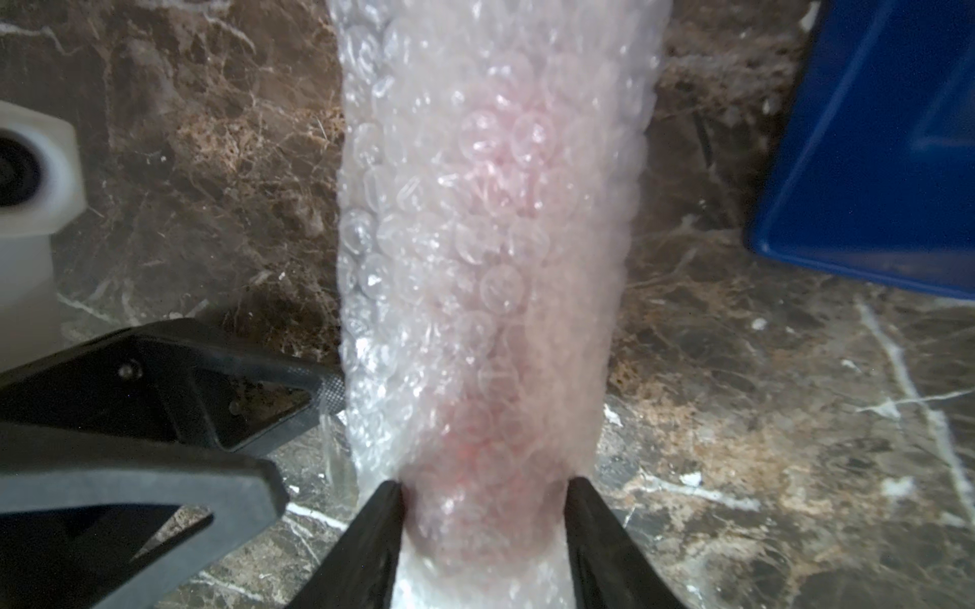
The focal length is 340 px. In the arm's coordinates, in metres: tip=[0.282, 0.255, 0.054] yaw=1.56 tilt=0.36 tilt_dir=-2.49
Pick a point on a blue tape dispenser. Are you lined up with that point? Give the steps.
Blue tape dispenser: at (870, 158)
Where the gripper would land: (488, 497)
Error right in the picture ~ 0.088 m
Error up in the picture ~ 0.084 m
Picture right, in the arm's axes = (cos(yaw), sin(yaw)) = (cos(1.56), sin(1.56)) = (0.011, 1.000)
Picture up, in the arm's axes = (-sin(yaw), cos(yaw)) = (-1.000, 0.011)
Move = error right * picture right + error up * picture up = 0.088 * (0.011, 1.000) + 0.084 * (-1.000, 0.011) = (-0.083, 0.089) m
New position = tip + move = (0.282, 0.255) + (-0.083, 0.089) = (0.199, 0.344) m
Distance to move = sqrt((-0.083)**2 + 0.089**2) = 0.122 m
Lined up (within 0.02 m)? 0.122 >= 0.02, so no
